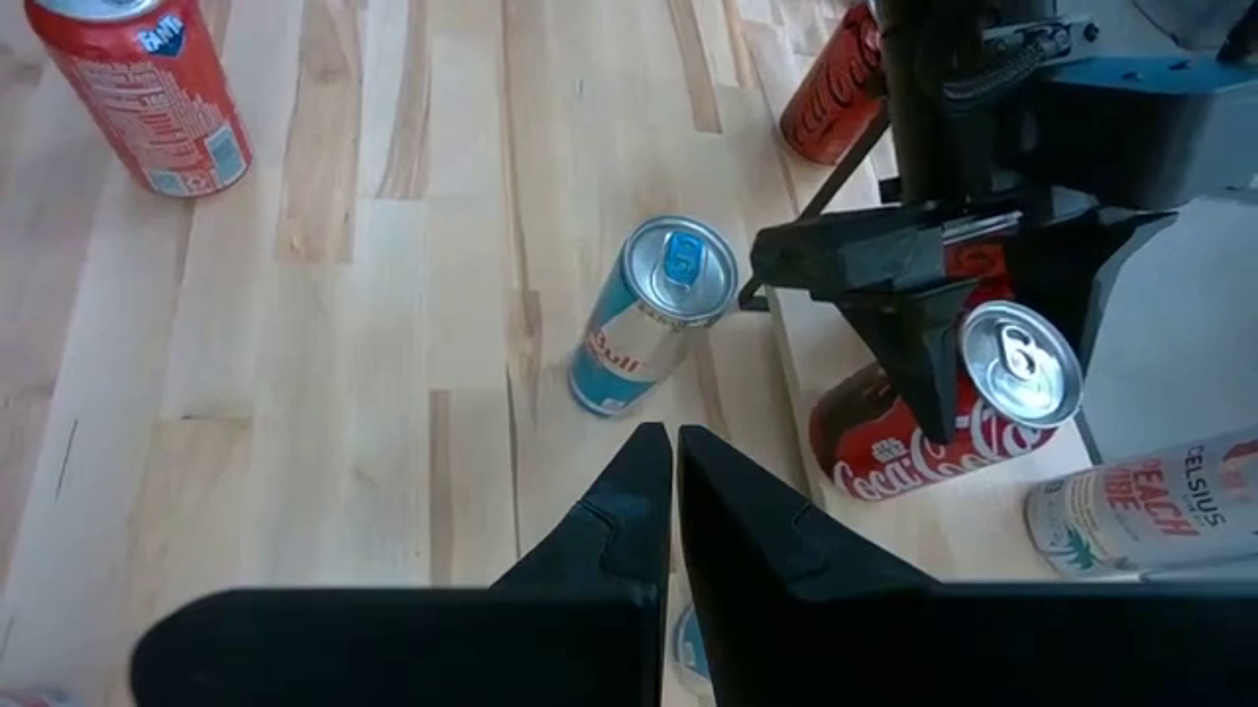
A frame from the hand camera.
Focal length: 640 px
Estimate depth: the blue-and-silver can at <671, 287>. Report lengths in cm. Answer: That's 26.8 cm.
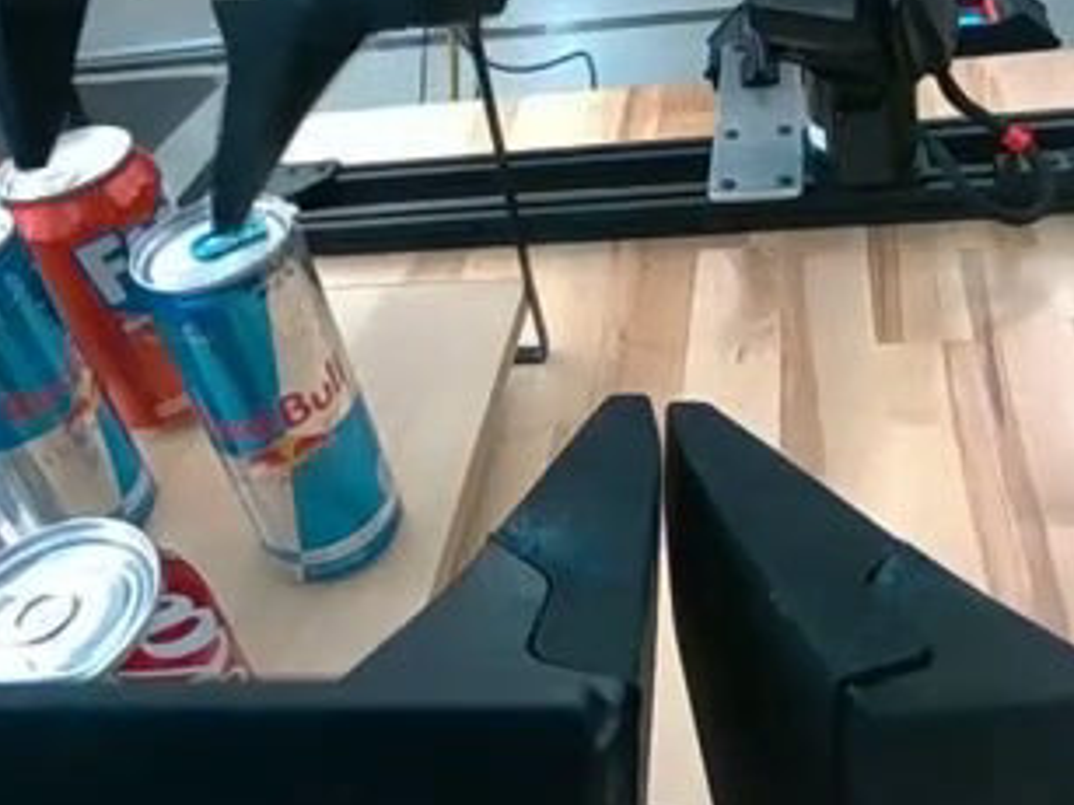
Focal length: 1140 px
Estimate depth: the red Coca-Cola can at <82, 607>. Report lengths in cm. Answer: That's 25.2 cm.
